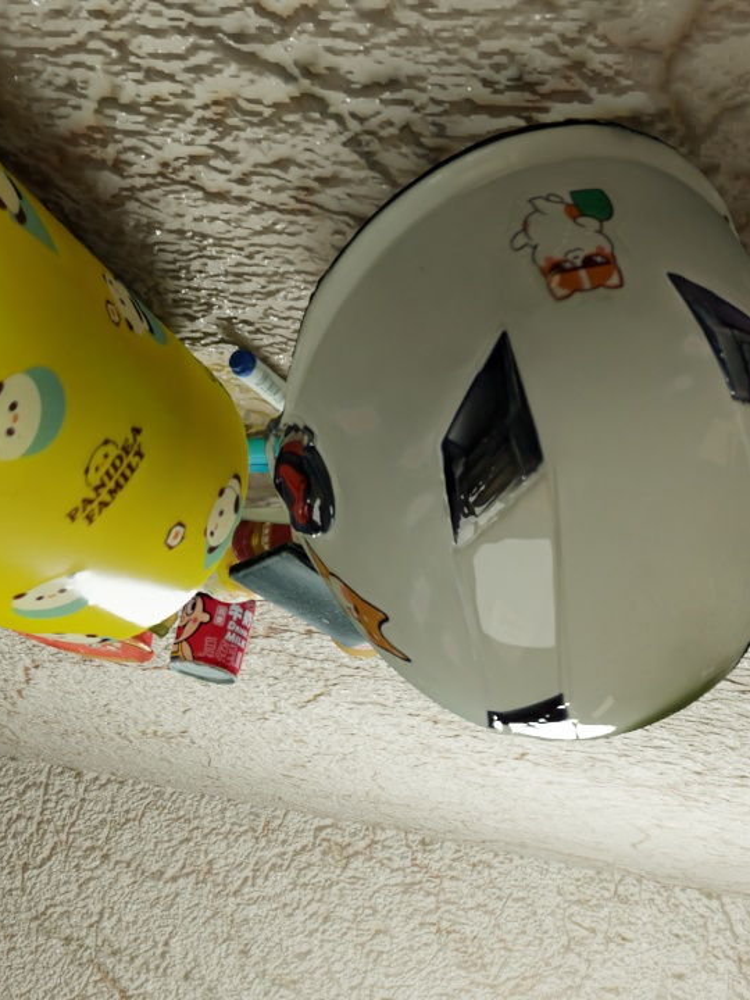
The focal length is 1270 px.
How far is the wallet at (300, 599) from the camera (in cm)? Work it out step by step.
Edge pixels: (232, 568), (369, 646)
Physical size: about 11.6 cm
Size in the image = sqrt((369 - 232)^2 + (646 - 568)^2) = 158 px
Distance from the camera = focal length * physical size / size in the image = 1270 * 11.6 / 158 = 93.2 cm
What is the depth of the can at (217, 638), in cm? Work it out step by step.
Edge pixels: (219, 600), (198, 679)
Physical size: about 7.6 cm
Size in the image = sqrt((219 - 198)^2 + (679 - 600)^2) = 82 px
Distance from the camera = focal length * physical size / size in the image = 1270 * 7.6 / 82 = 117.7 cm
